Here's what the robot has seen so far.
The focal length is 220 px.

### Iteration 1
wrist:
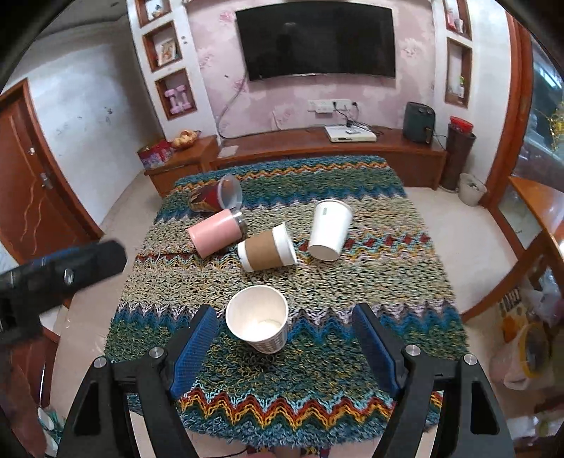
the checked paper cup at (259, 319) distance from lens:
265mm
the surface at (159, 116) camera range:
1265mm
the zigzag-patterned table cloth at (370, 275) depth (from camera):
334mm
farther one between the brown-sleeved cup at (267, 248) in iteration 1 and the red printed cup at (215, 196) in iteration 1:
The red printed cup
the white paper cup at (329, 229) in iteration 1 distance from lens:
334mm

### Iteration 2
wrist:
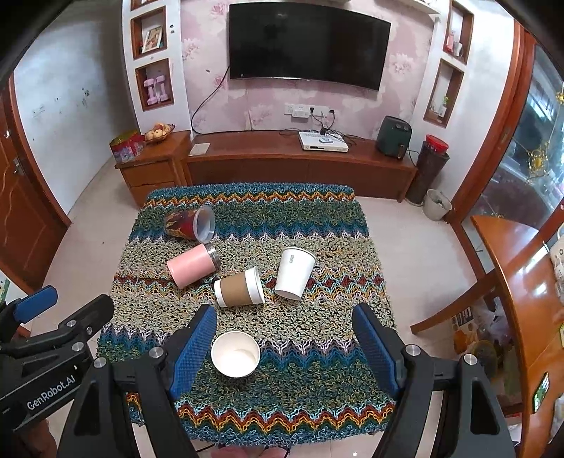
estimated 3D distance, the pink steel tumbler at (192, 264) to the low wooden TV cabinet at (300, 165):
1172mm
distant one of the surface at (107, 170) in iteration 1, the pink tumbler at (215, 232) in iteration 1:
The surface at (107, 170) in iteration 1
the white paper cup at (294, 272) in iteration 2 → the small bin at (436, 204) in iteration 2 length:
1660mm
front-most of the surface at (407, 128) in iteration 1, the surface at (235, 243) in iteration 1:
The surface at (235, 243) in iteration 1
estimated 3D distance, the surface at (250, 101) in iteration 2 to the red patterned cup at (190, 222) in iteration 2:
1348mm
